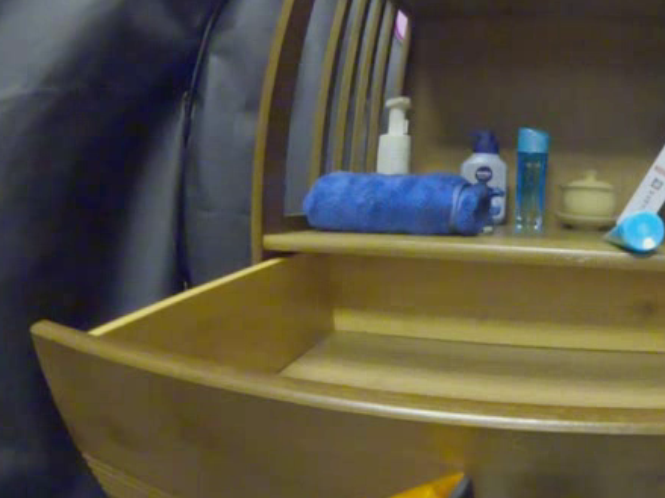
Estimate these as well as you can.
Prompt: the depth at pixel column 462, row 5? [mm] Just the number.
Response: 637

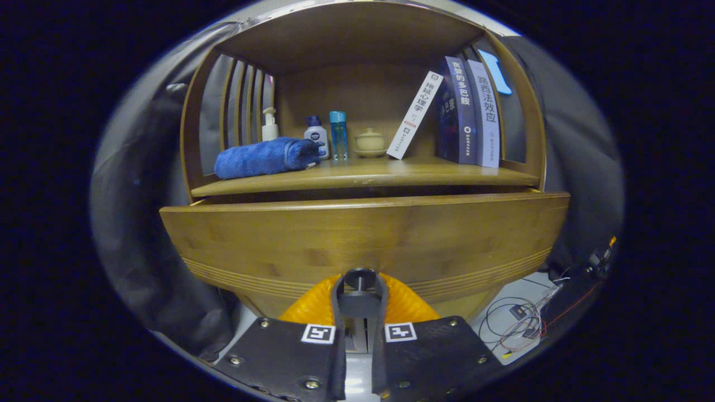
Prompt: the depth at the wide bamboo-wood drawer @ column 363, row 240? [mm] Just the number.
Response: 129

